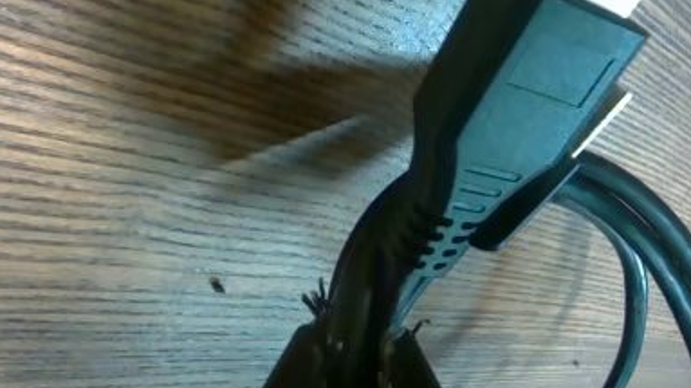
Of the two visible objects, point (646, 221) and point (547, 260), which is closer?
point (646, 221)

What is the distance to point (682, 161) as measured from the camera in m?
0.20

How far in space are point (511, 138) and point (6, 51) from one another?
0.226 ft

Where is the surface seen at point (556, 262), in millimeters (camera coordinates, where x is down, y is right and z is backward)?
(22, 69, -192)

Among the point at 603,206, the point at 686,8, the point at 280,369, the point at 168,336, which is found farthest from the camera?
the point at 686,8

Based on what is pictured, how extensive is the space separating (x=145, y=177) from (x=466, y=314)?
0.380 ft

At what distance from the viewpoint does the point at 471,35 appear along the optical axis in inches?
2.73

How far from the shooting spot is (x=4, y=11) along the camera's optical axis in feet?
0.25

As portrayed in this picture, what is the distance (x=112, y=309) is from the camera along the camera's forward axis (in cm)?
11.5

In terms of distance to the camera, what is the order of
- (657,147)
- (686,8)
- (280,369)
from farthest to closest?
(657,147), (686,8), (280,369)

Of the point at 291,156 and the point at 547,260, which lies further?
the point at 547,260

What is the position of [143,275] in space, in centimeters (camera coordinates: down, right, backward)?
(1.5, -3.8, -11.4)

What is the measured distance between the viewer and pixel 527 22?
63mm

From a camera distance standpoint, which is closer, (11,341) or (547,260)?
(11,341)

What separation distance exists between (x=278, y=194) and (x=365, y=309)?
3.6 cm

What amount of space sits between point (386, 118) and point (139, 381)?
7.8 centimetres

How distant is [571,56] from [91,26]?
0.07 metres

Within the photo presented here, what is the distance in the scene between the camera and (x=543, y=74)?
0.221 ft

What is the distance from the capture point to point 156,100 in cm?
9.4

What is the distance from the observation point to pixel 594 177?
0.10 metres

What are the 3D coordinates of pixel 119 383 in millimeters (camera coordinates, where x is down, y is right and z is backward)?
(40, -48, -128)

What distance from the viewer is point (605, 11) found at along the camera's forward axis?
65mm
